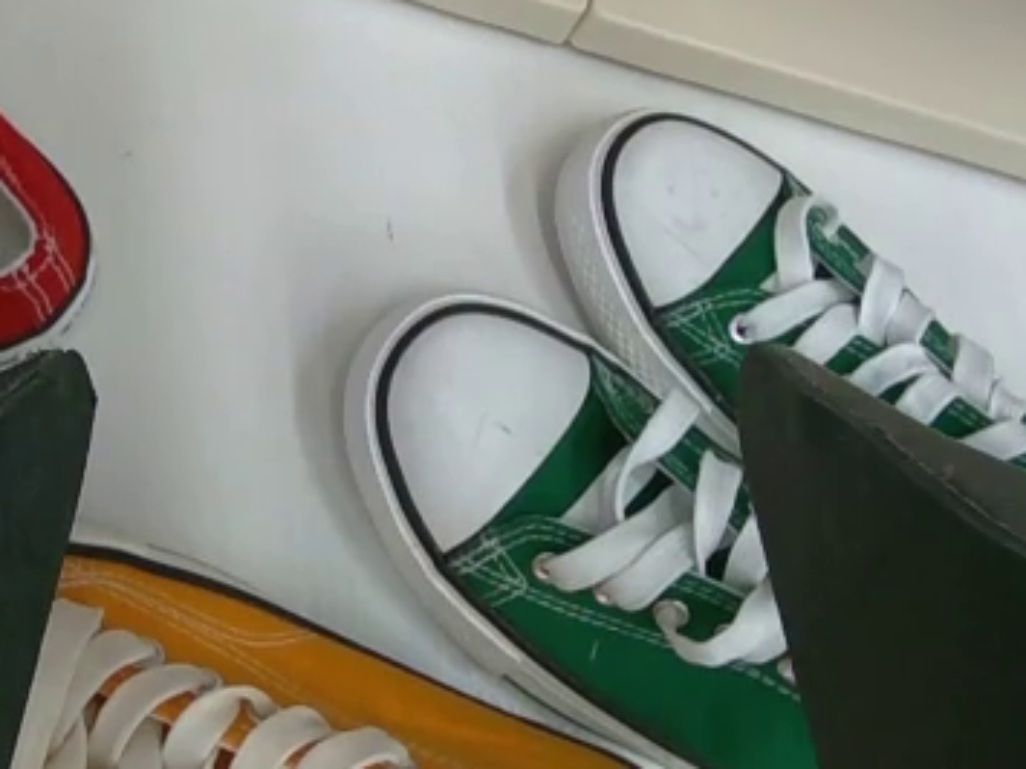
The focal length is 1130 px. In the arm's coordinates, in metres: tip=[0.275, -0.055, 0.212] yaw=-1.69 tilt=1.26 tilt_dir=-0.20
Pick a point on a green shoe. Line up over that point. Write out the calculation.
Green shoe: at (556, 507)
Where the gripper would land: (257, 545)
Offset right in the picture ≈ 0.076 m
Offset up in the picture ≈ 0.007 m
Picture right, in the arm's axes = (cos(yaw), sin(yaw)) = (cos(-1.69), sin(-1.69)) = (-0.119, -0.993)
Picture up, in the arm's axes = (-sin(yaw), cos(yaw)) = (0.993, -0.119)
Move = offset right × picture right + offset up × picture up = 0.076 × (-0.119, -0.993) + 0.007 × (0.993, -0.119) = (-0.002, -0.076) m
New position = tip + move = (0.275, -0.055) + (-0.002, -0.076) = (0.273, -0.131) m
Distance to move = √((-0.002)² + (-0.076)²) = 0.076 m
Lined up already (within 0.02 m)? 0.076 ≥ 0.02, so no
